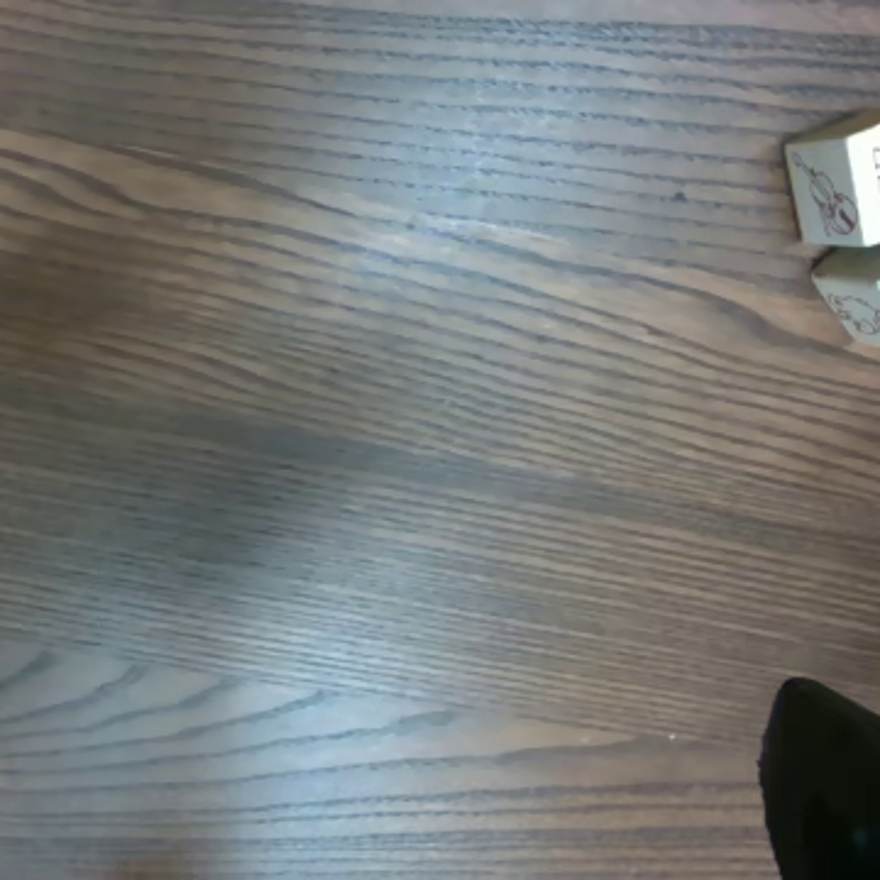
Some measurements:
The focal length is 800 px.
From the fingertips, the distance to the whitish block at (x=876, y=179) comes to 20.9 centimetres.
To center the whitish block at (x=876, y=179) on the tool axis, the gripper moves 14.3 centimetres to the right and 4.3 centimetres up.
